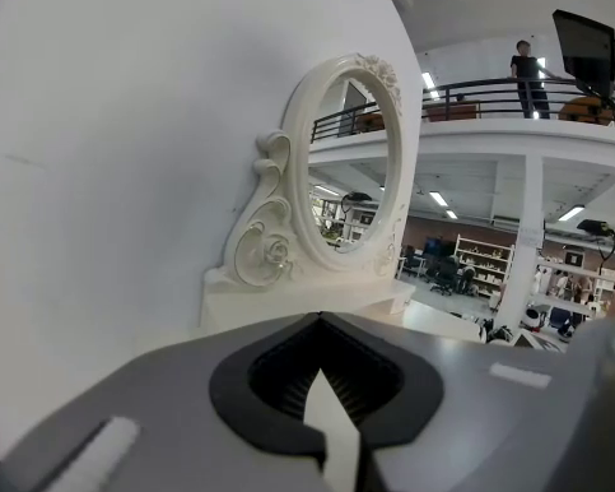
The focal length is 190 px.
### Which has the larger depth value, the point at [461, 177] or the point at [411, 216]?
the point at [411, 216]

### Distance of the point at [394, 305] from the lens? In meters, please.
0.63 meters

### Need depth of the point at [254, 260] from the camera. In meters, please.
0.37 meters

